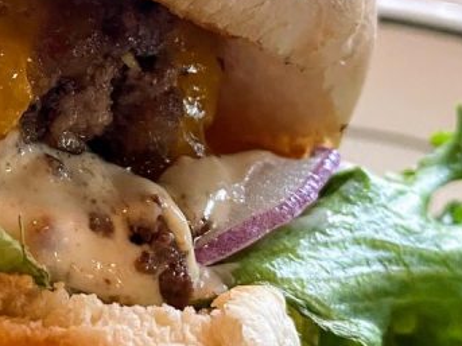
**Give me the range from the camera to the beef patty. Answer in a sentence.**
From the viewpoint of this photo, the beef patty is 161 millimetres away.

